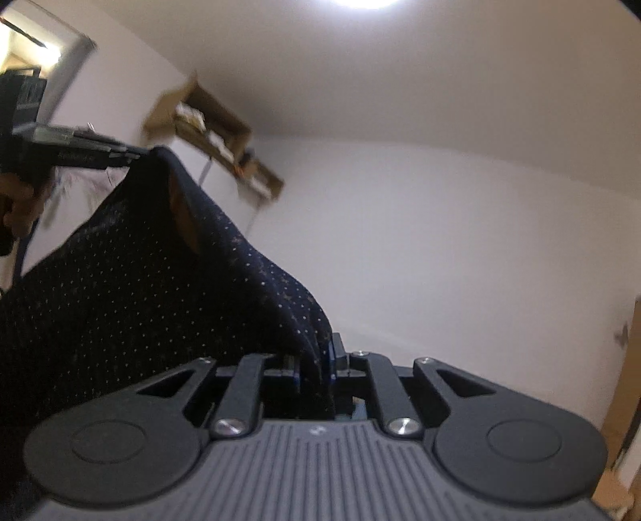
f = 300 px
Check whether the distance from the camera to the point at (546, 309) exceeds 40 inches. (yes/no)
Yes

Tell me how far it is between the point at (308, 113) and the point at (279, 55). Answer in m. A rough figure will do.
0.70 metres

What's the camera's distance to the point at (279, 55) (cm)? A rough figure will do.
178 centimetres

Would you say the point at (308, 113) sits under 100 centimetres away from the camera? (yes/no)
No

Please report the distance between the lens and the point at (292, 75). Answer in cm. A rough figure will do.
197 centimetres

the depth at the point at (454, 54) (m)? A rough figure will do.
1.25 metres

